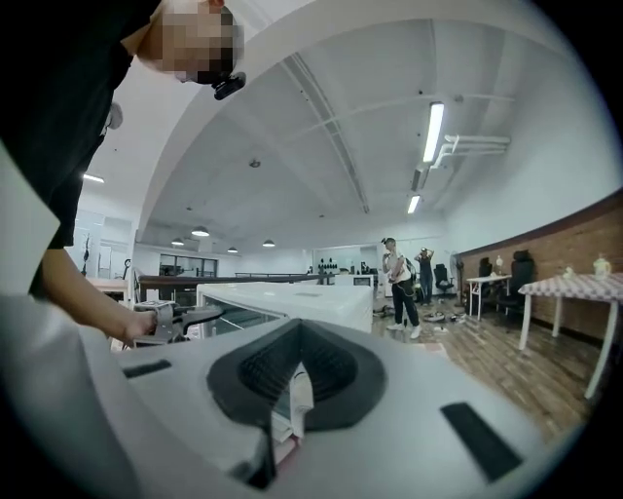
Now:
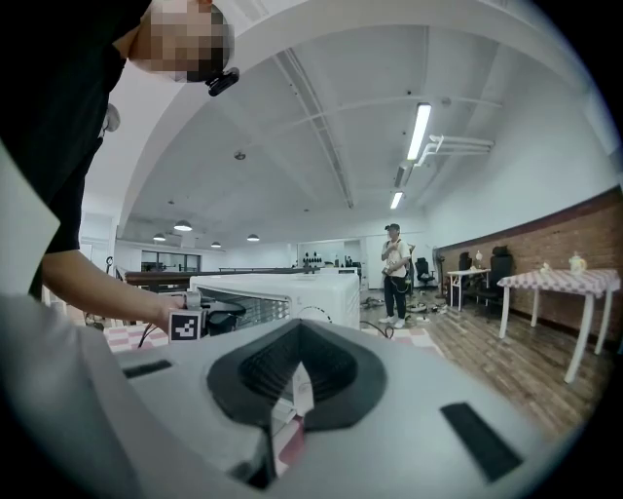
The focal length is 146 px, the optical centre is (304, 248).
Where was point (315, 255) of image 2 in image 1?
[331, 261]
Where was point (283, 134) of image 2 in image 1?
[297, 140]
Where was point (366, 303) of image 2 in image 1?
[382, 311]
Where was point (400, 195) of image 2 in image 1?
[417, 199]
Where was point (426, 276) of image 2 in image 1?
[445, 283]
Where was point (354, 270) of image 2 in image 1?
[370, 277]
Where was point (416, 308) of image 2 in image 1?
[433, 317]
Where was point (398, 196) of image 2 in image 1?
[415, 200]
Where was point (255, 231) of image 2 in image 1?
[271, 237]
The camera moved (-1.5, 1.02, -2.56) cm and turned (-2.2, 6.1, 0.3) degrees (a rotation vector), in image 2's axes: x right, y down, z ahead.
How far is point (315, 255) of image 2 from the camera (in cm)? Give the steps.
Same point in image 1: (331, 261)
Lens distortion: small
Corrected for the turn = (331, 261) rotated by (2.2, -6.1, -0.3) degrees = (315, 255)
Shift in x = 315 − 315 = 0 px, too small to triangulate
Depth ≈ 568.7 cm
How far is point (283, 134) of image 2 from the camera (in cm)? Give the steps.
Same point in image 1: (297, 140)
Lens distortion: too large to triangulate
Depth ≈ 244.2 cm
